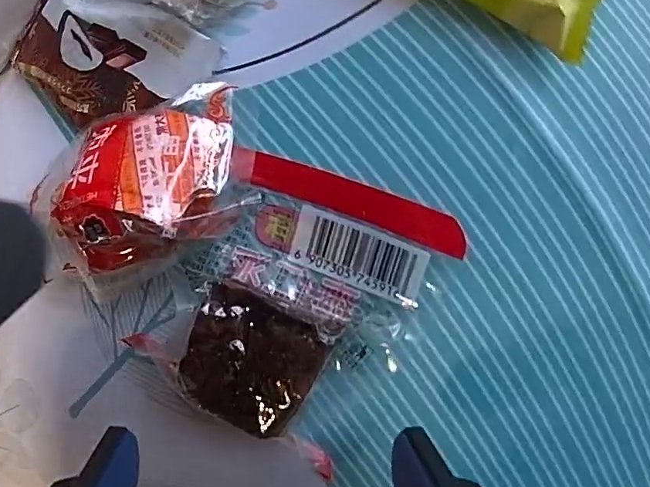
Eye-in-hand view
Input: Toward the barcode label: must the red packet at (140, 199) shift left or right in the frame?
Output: Right
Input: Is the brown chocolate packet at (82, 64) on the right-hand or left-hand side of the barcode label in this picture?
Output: Left
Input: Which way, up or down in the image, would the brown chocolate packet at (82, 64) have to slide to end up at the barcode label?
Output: Down
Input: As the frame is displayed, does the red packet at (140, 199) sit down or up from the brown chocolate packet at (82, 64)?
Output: Down
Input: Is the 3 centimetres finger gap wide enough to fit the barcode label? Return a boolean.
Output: True
